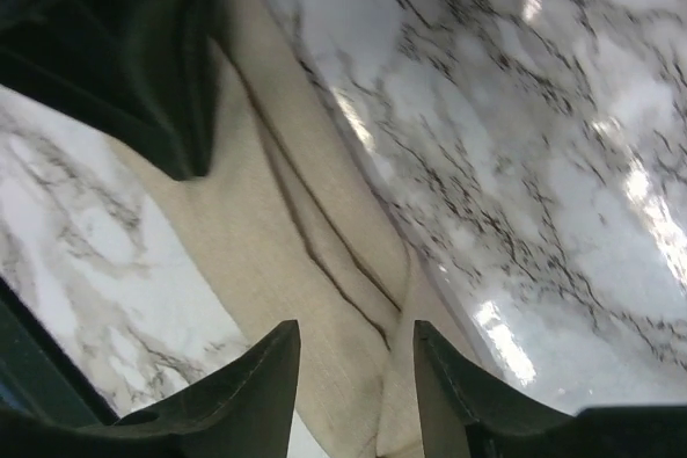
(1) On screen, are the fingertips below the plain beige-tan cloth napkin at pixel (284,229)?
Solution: Yes.
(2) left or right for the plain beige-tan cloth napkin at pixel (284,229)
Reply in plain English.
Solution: Left.
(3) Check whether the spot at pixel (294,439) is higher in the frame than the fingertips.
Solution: No.
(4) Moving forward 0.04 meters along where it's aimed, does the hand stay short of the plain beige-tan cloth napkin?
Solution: yes
